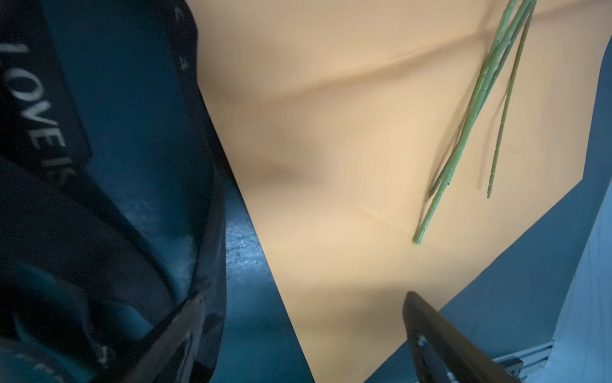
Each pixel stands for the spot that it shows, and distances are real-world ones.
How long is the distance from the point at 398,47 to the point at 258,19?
4.00 inches

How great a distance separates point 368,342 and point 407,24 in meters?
0.27

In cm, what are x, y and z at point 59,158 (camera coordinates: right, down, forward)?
(-11.0, -1.1, 9.6)

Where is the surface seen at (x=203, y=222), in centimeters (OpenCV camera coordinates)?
(-6.1, 2.1, 13.0)

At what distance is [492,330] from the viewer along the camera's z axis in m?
0.35

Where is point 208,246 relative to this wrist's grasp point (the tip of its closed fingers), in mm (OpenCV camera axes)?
(-55, -17, 31)

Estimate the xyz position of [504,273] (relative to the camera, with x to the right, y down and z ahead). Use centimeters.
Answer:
(30.2, 12.4, 32.1)

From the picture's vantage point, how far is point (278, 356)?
0.566ft

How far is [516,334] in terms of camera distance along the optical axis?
0.40 metres

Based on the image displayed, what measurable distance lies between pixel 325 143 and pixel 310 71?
4.3cm

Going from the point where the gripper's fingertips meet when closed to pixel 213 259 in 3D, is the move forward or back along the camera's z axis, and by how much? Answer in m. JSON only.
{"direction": "forward", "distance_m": 0.034}

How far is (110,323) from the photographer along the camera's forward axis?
4.68 inches

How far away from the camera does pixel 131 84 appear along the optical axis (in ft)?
0.34

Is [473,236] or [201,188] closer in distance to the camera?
[201,188]

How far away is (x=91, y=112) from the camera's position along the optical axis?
0.10 metres

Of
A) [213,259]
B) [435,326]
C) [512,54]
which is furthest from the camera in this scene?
[512,54]

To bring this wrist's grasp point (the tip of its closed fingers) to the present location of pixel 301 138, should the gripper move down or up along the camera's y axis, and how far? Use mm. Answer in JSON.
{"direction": "up", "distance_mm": 79}

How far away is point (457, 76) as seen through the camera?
0.614ft

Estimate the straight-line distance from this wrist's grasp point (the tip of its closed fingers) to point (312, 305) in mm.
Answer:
91

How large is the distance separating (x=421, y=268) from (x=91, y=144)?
27.8 centimetres

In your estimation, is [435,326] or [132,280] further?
[132,280]

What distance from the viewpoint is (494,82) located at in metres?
0.21

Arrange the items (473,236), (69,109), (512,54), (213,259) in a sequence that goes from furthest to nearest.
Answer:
1. (473,236)
2. (512,54)
3. (213,259)
4. (69,109)

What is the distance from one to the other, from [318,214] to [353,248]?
4.7 centimetres

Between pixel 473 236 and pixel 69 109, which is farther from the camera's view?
pixel 473 236

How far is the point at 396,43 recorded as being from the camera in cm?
15.4

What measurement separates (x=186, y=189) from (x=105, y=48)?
0.226 feet
